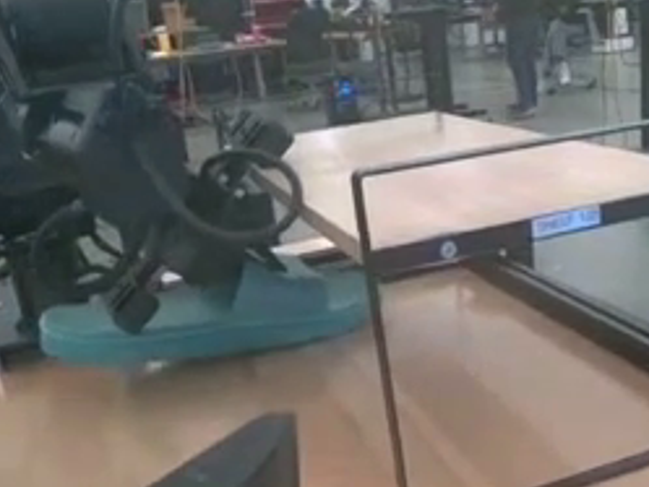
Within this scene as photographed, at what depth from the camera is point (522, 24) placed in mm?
3902

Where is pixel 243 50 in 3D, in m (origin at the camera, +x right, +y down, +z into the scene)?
(-0.343, -0.851, 3.969)

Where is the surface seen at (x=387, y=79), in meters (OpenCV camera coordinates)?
(0.302, -0.753, 4.018)

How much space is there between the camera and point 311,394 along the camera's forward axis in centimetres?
58.5

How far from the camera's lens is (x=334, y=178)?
1.806ft

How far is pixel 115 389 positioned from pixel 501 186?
1.148 feet

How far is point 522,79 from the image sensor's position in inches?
154.68

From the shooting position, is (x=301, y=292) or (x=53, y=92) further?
(x=301, y=292)

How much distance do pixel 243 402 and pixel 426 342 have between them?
14.4 centimetres

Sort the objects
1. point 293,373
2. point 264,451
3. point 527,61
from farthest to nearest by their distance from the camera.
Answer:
point 527,61, point 293,373, point 264,451

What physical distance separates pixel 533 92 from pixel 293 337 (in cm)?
351.4

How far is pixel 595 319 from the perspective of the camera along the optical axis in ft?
1.97

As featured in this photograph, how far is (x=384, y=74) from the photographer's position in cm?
402.1

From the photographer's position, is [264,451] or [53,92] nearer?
[264,451]

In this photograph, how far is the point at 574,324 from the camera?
2.036 ft

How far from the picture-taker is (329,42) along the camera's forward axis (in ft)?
13.16

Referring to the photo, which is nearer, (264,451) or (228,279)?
(264,451)

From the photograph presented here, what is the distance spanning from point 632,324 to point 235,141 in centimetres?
30.6

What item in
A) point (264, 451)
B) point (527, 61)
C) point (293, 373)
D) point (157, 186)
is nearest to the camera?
point (264, 451)

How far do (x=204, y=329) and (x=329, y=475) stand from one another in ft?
0.61

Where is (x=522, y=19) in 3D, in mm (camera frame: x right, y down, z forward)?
(909, -1017, 3896)

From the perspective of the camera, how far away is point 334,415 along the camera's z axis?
1.802 ft

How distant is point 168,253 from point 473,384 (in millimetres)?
225
